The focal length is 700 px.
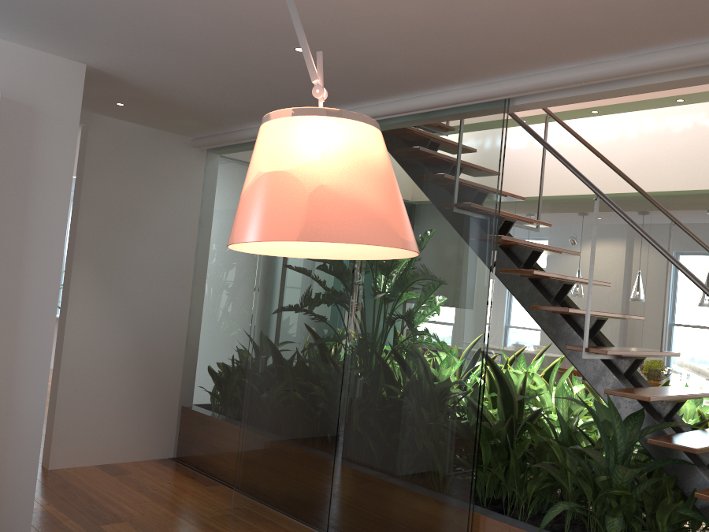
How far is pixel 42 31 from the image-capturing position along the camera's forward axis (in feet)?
10.2

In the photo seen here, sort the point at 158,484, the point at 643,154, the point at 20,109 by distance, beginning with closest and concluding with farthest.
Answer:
1. the point at 20,109
2. the point at 158,484
3. the point at 643,154

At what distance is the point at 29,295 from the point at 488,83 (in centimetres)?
241

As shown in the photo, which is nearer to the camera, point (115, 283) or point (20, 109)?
point (20, 109)

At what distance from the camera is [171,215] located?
5051 millimetres

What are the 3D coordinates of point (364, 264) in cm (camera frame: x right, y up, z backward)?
(5, 1, -380)

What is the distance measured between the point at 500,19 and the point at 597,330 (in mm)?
1726

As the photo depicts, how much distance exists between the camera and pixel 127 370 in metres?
4.87

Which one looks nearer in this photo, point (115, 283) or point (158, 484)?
point (158, 484)

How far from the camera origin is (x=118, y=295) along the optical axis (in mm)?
4808

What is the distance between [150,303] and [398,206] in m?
4.06

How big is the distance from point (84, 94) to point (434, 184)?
86.7 inches

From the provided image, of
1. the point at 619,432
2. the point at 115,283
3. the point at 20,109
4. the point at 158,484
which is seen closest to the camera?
the point at 619,432

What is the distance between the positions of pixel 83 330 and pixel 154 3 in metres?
2.66

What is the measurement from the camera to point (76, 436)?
4.65m

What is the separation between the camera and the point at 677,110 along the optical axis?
4.97 m

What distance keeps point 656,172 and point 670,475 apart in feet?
8.87

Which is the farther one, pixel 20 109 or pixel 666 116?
pixel 666 116

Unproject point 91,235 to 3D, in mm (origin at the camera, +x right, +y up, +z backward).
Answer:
(-1752, 205, -4666)

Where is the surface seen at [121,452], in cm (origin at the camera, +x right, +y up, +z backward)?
(-161, -129, -487)

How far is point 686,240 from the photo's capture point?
16.3 ft

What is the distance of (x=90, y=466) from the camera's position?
471 cm

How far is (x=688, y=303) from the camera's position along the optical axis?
4.94 meters
